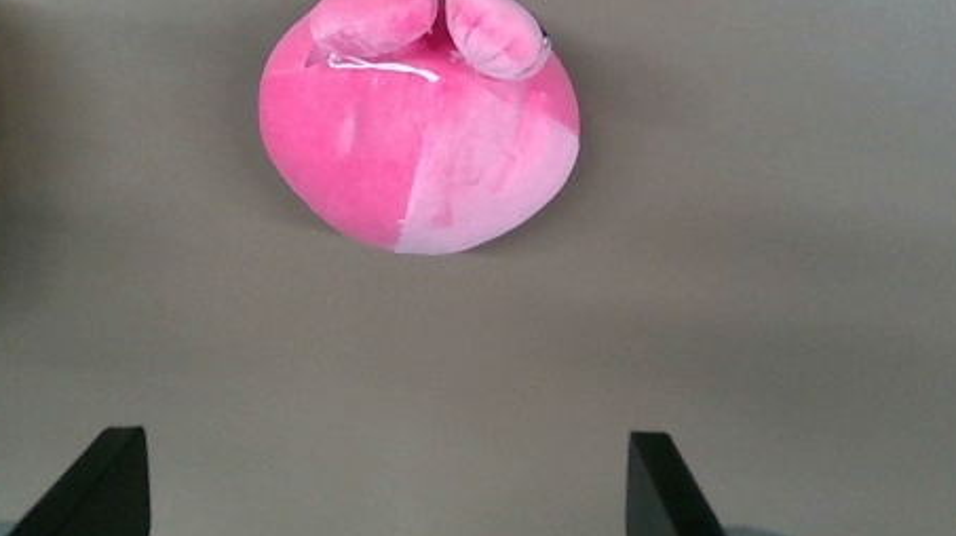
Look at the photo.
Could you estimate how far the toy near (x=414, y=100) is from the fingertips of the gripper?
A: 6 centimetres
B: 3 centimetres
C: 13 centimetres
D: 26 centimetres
D
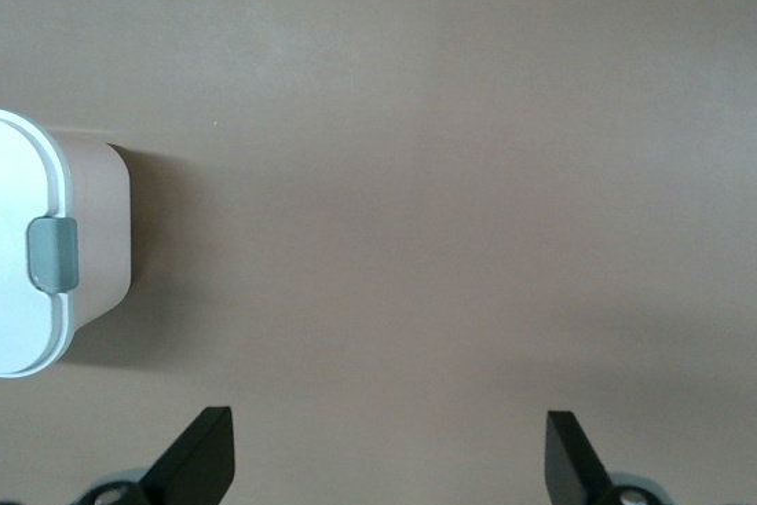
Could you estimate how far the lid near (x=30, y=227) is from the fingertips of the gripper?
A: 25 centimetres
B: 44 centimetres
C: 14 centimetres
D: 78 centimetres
B
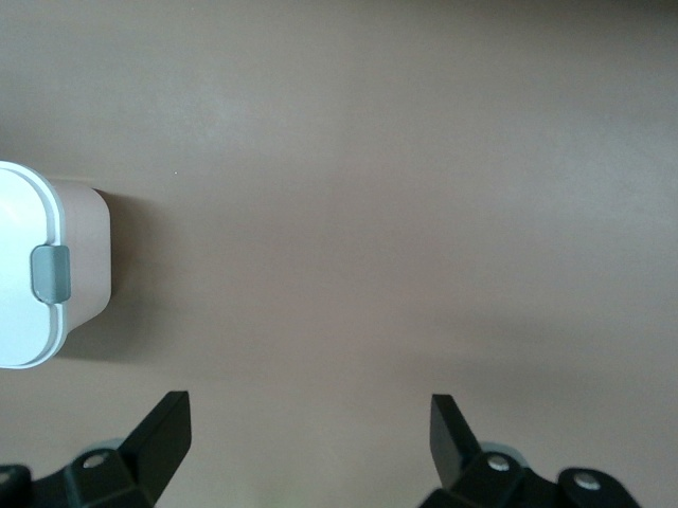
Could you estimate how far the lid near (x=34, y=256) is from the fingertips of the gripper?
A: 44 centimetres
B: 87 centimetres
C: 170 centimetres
A
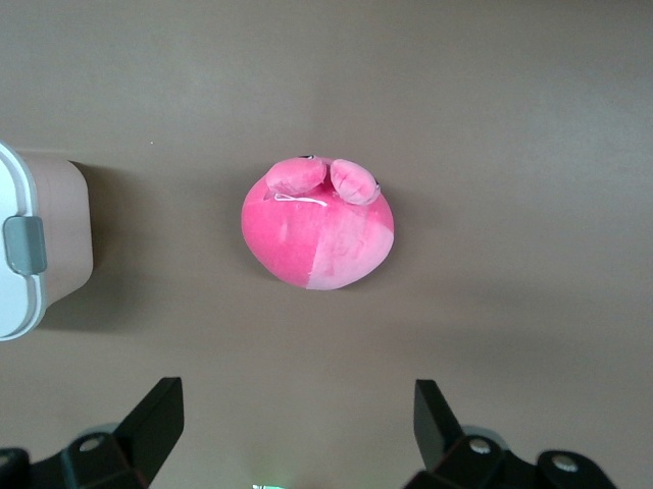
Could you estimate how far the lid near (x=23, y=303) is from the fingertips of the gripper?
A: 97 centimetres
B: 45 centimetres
B
